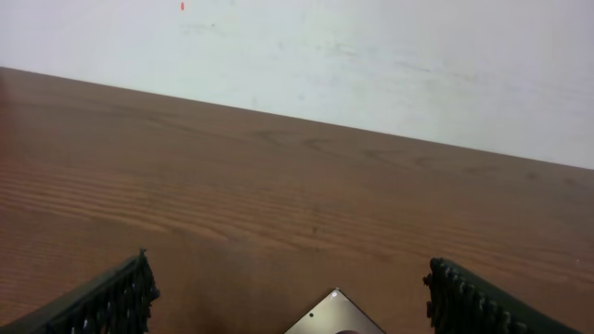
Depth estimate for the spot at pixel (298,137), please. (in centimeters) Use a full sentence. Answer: The camera sees the spot at pixel (298,137) at a depth of 53.7cm.
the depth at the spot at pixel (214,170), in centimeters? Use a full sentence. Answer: The spot at pixel (214,170) has a depth from the camera of 41.0cm.
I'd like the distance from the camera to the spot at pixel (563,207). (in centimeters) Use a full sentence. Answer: Measured from the camera, the spot at pixel (563,207) is 50.6cm away.
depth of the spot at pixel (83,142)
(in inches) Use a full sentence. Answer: The camera is separated from the spot at pixel (83,142) by 16.0in.
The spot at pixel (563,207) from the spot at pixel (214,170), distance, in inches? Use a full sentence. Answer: The distance separating the spot at pixel (563,207) and the spot at pixel (214,170) is roughly 22.6in.
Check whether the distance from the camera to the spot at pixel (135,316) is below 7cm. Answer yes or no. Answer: No.
